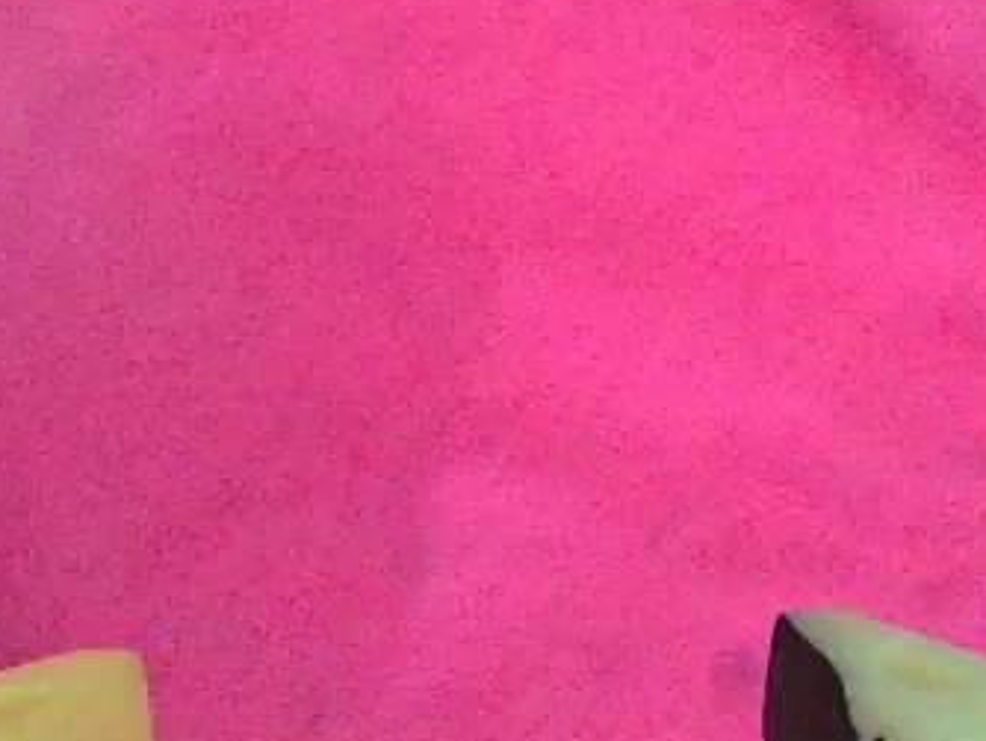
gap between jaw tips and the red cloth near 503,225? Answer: 13.0 cm.
